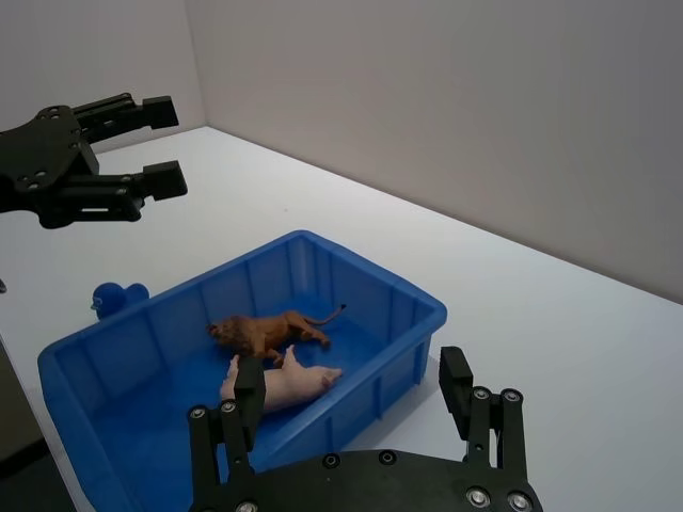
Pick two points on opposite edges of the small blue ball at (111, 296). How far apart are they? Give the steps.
Physical size ≈ 5.0 cm
Endpoints: (92, 306), (141, 283)
Size in pixels = √((141 - 92)² + (306 - 283)²) = 54 px
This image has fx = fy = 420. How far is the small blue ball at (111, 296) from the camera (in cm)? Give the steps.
Depth = focal length · physical size / size in pixels = 420 · 5.0 / 54 = 38.9 cm
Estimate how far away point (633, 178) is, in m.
0.405
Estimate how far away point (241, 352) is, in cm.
35.8
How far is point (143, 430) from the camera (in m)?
0.314
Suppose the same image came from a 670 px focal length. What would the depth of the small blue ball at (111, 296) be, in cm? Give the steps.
Depth = focal length · physical size / size in pixels = 670 · 5.0 / 54 = 62.0 cm
